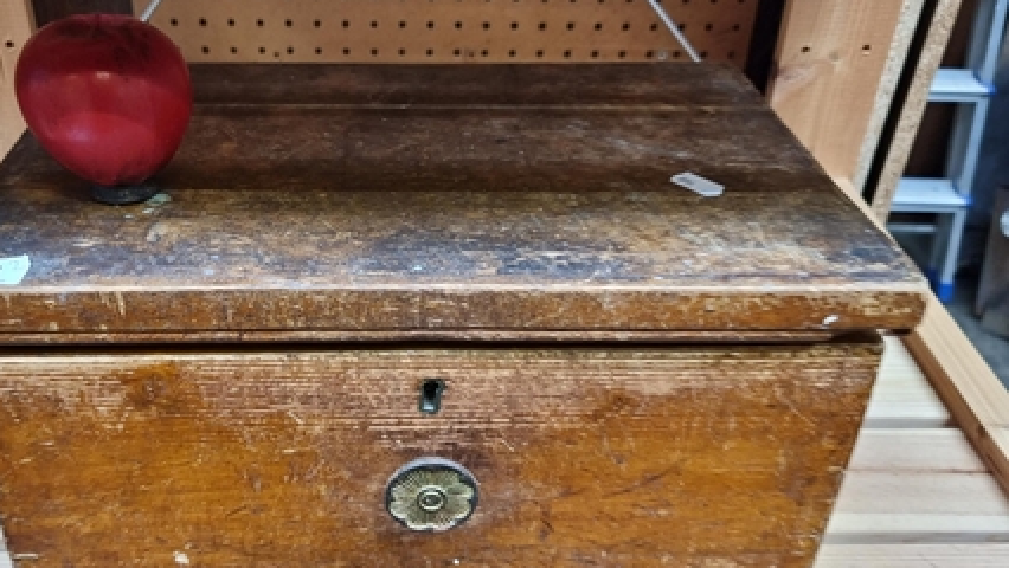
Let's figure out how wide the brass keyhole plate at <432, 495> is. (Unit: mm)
41 mm
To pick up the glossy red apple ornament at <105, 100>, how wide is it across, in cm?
8.3 cm
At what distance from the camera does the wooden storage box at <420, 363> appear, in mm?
662 mm
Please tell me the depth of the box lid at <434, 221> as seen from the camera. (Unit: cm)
69.0 cm
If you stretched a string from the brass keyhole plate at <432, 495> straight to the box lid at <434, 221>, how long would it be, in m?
0.122 m
